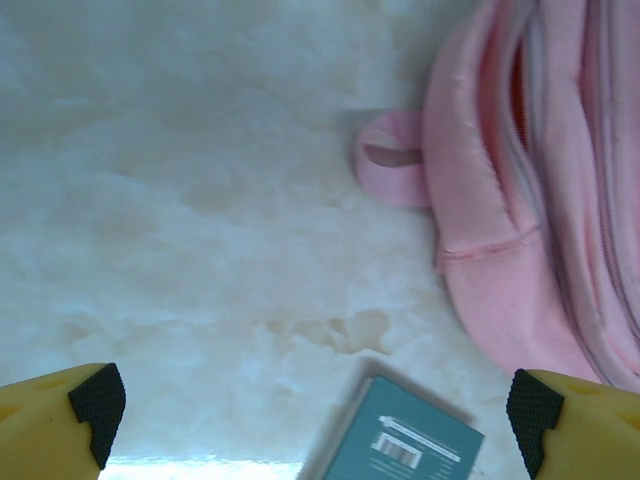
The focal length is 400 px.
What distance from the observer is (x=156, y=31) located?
0.645 ft

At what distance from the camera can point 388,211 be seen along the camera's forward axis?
9.42 inches

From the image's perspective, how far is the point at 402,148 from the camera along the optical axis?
0.238 meters

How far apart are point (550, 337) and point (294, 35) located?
221 mm

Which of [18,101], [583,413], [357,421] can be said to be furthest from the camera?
[357,421]

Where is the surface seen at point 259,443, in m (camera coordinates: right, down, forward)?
(-0.029, 0.108, 0.210)

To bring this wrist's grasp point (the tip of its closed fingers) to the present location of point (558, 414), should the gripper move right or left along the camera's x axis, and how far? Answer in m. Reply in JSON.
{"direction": "right", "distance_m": 0.048}

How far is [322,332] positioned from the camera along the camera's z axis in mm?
224

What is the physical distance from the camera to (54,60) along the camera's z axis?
7.14 inches

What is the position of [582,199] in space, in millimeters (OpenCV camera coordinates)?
(131, -21, 189)

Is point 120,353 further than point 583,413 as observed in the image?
Yes

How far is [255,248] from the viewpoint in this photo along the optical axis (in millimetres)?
212

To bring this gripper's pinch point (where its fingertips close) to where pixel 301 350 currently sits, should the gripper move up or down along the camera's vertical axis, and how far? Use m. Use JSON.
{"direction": "down", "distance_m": 0.025}

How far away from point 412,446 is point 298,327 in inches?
3.87

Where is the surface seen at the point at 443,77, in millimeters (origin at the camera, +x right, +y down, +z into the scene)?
(69, -88, 208)

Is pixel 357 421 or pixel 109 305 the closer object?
pixel 109 305

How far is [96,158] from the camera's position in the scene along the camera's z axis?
0.187m

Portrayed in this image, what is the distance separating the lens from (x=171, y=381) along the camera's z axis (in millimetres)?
196

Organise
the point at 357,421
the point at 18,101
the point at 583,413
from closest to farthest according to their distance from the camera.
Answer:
the point at 583,413
the point at 18,101
the point at 357,421

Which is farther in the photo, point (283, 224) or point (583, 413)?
point (283, 224)

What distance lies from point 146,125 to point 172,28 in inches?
2.07

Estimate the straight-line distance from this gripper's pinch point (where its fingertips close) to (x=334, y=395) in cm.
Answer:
14.2

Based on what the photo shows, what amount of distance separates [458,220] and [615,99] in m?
0.094

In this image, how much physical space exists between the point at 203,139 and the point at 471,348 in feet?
0.689

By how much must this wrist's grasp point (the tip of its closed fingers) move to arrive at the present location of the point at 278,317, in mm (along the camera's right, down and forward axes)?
(-20, 6, 122)

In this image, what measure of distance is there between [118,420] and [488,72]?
8.47 inches

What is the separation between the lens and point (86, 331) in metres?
0.184
